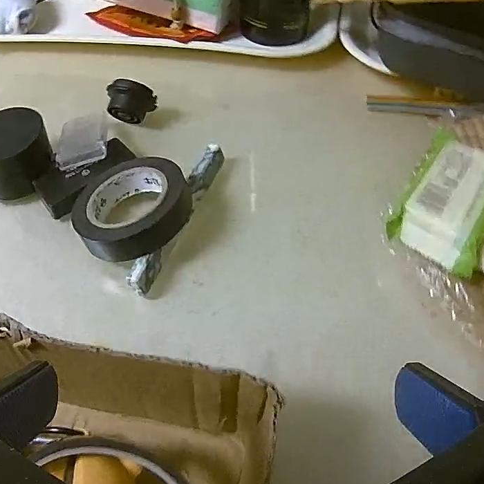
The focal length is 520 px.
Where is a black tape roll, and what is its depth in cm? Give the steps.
Location: (128, 240)
Opposite edges: (79, 236), (185, 183)
Size in the image = sqrt((185 - 79)**2 + (236 - 183)**2) = 119 px
Actual size ~ 6.8 cm
Depth = focal length * actual size / size in the image = 520 * 6.8 / 119 = 29.7 cm
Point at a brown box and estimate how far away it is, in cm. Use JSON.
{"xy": [209, 424], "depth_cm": 23.1}
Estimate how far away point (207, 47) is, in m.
0.42
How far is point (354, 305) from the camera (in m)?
0.29
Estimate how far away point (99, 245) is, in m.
0.29
